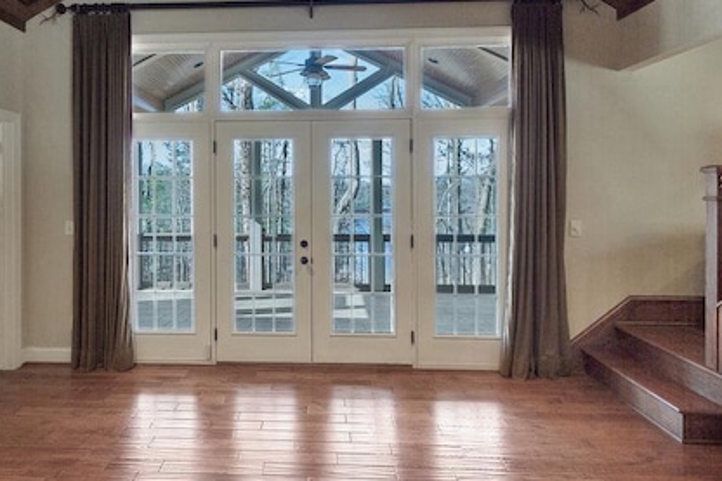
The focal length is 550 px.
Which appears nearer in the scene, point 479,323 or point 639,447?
point 639,447

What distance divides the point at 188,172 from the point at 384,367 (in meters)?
2.38

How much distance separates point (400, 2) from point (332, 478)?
3645 millimetres

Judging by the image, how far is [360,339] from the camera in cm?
485

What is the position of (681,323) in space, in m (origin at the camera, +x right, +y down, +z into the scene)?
(2.58, 0.67, 5.01)

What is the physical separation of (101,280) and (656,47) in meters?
4.66

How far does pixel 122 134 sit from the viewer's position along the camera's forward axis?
14.3 feet

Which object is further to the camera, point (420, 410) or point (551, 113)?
point (551, 113)

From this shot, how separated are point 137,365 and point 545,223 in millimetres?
3605

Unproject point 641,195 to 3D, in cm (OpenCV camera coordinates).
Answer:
(227, -39, 490)

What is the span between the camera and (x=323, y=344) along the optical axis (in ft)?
15.8

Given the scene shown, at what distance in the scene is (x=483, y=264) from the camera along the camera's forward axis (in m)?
4.88

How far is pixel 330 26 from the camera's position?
459cm

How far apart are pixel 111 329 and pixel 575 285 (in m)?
3.89

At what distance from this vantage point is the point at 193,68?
4.63 m

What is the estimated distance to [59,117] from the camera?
4448mm

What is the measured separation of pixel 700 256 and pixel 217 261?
399 cm

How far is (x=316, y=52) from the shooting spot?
4682mm

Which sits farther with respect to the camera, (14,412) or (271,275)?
(271,275)

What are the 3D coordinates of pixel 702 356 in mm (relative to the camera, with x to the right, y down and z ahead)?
(2228, 757, 4091)

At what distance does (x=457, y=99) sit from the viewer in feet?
15.7
